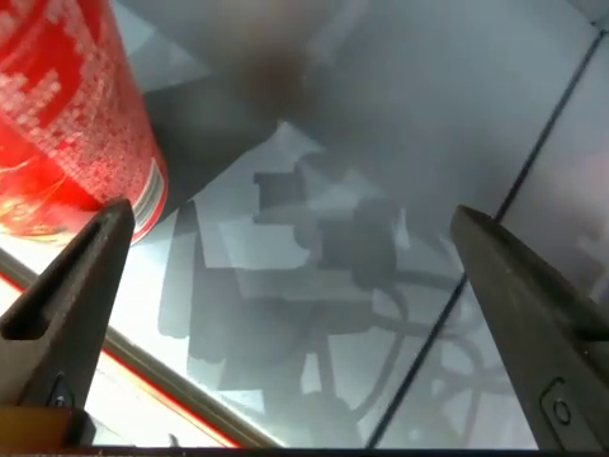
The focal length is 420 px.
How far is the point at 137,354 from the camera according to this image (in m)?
0.184

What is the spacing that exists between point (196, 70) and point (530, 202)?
0.201 meters

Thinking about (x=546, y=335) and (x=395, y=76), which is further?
(x=395, y=76)

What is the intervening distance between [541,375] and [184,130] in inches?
7.19

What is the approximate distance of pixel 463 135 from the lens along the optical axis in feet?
0.824

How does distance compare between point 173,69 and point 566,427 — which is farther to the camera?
point 173,69

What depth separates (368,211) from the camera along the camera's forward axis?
22.7 cm

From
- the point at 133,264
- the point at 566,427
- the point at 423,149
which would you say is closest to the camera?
the point at 566,427

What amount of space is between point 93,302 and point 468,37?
0.267 m

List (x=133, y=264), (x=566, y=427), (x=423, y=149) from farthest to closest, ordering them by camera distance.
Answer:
(x=423, y=149) > (x=133, y=264) > (x=566, y=427)

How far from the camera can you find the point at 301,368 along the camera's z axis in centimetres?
19.9

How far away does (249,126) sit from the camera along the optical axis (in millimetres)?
221

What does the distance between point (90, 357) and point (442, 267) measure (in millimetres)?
183

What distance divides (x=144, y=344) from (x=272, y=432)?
0.231ft

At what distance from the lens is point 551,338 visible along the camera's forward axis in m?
0.086

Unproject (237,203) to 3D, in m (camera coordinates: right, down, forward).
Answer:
(-0.034, -0.013, 0.210)

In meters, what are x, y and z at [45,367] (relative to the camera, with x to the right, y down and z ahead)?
(-0.045, 0.024, 0.070)

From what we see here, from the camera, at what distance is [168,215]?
20.0 centimetres

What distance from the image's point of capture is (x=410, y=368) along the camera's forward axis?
0.697 ft

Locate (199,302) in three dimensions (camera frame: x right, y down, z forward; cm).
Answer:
(-4.9, 3.5, 19.4)

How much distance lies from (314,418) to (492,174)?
6.54 inches

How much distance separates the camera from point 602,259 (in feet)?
0.829
